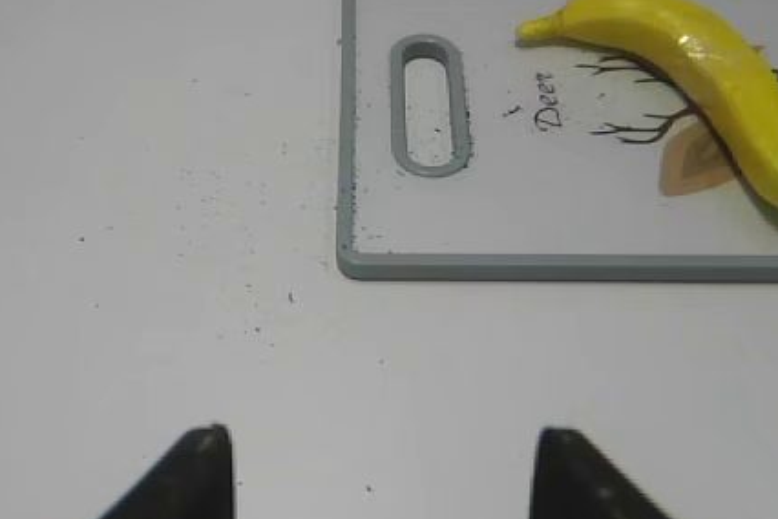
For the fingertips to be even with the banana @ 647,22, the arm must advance 0.393 m.
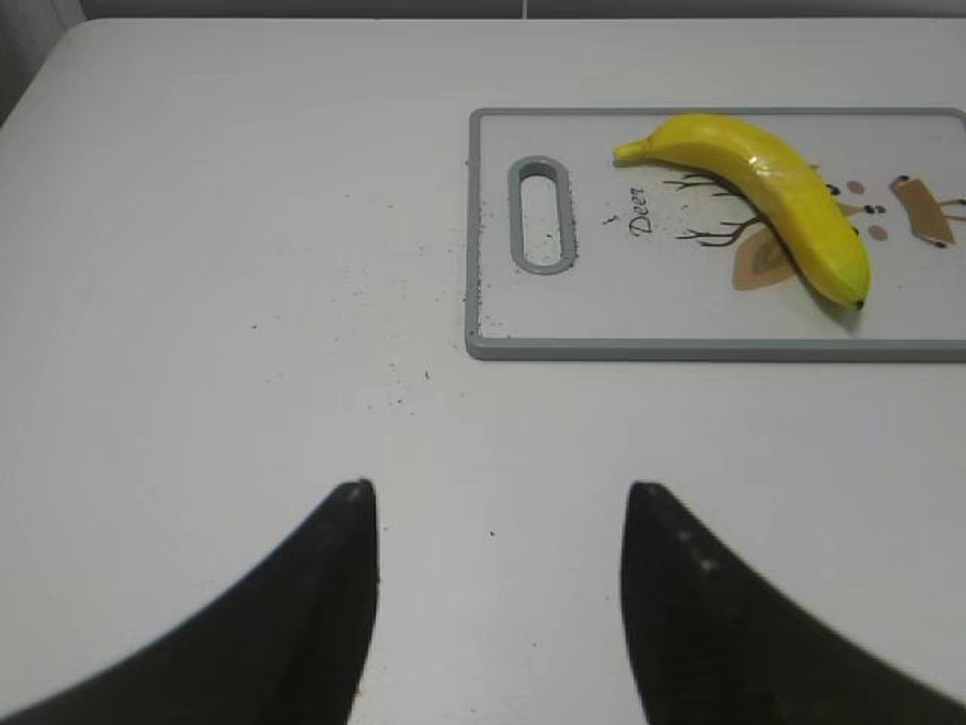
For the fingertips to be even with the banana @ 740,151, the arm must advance 0.385 m.
